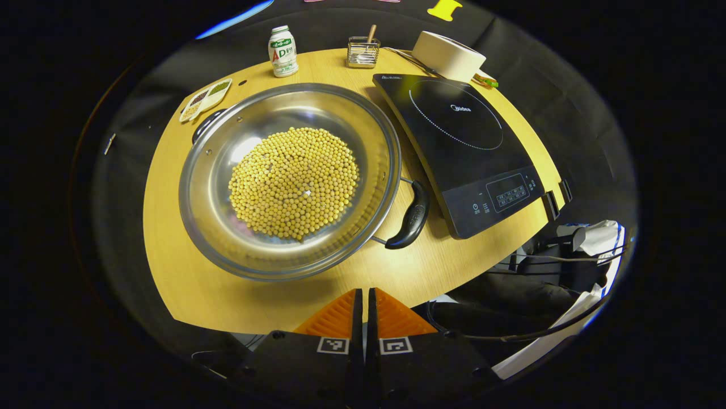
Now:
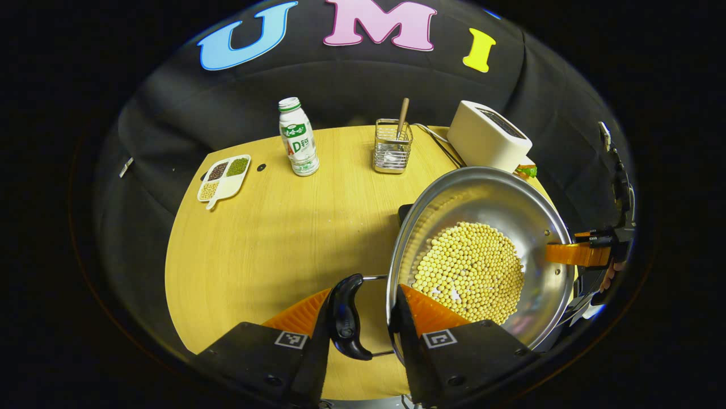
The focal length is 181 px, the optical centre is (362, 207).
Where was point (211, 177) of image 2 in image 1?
[192, 103]
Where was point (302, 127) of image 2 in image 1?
[288, 40]
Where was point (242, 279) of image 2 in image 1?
hidden
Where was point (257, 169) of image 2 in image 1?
[239, 84]
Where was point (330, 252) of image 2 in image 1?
hidden
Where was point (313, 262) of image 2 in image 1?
hidden
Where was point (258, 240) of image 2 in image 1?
hidden
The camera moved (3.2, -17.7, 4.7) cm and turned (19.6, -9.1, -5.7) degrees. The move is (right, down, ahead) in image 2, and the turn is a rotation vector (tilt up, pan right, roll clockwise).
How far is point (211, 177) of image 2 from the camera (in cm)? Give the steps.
Match in image 1: (192, 103)
Lens distortion: too large to triangulate
Depth ~ 38.6 cm
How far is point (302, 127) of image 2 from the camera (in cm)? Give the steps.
Match in image 1: (288, 40)
Lens distortion: too large to triangulate
Depth ~ 30.0 cm
